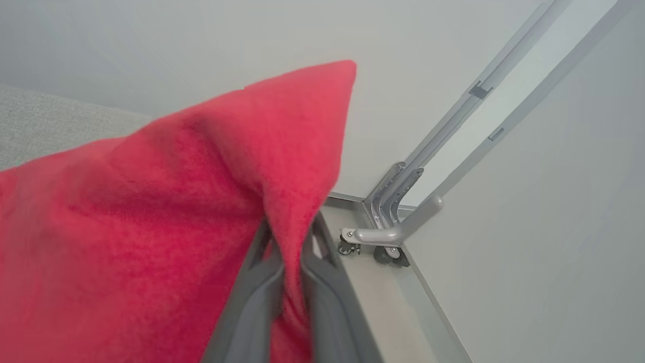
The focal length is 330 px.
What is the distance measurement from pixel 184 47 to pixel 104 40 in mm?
127

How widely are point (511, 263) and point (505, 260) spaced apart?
0.035 ft

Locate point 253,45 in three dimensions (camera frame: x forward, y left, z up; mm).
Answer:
(604, 127, 249)

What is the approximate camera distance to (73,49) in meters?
0.507

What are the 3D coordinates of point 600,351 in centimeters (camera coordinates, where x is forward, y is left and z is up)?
(45.7, -36.4, -22.3)

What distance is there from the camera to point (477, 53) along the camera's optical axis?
0.775m

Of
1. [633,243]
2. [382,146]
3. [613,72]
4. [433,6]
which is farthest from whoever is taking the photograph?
[382,146]

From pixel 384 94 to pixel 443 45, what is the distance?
15.2 cm

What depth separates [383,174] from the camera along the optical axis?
963 millimetres

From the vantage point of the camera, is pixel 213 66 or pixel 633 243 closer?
pixel 633 243

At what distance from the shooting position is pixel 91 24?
0.494 m

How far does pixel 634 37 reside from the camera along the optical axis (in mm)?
508

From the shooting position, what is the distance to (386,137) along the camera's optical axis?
866mm

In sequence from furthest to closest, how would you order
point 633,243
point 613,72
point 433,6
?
point 433,6 > point 613,72 > point 633,243

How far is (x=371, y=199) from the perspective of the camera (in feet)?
3.283

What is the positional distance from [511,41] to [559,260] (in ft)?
1.637

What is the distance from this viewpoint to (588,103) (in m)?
0.544

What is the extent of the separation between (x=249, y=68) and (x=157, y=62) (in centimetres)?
16.6

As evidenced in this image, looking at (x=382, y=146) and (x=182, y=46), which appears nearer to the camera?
(x=182, y=46)

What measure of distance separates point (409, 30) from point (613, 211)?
45.6cm

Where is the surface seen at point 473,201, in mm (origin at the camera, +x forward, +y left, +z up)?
(659, -280, -37)

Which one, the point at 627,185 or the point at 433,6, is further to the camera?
the point at 433,6

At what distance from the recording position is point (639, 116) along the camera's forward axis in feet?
1.592
